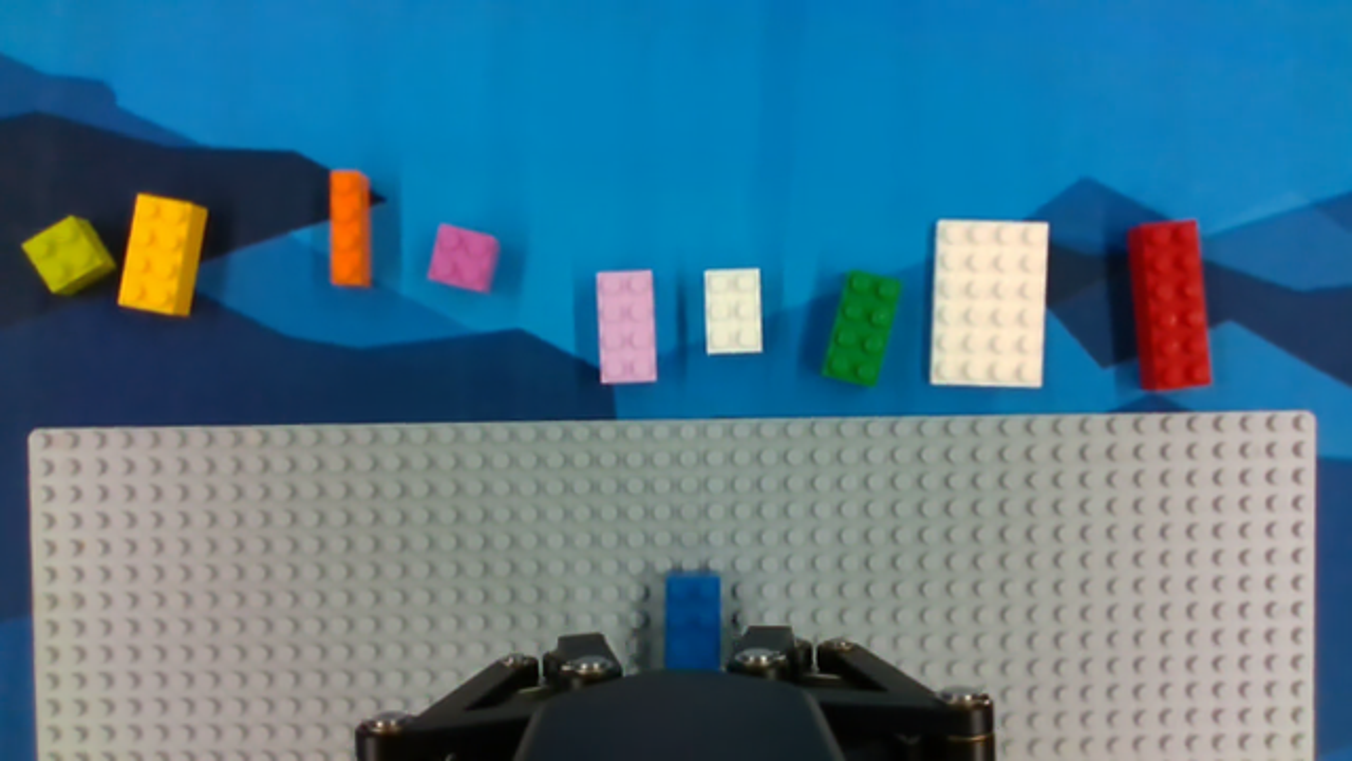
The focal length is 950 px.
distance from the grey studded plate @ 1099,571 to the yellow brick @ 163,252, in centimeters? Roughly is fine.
Around 29 cm
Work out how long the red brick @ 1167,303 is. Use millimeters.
Around 48 mm
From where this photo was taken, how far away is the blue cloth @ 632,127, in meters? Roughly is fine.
Around 0.29 m
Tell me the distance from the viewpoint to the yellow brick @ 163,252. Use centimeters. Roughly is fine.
Around 28 cm
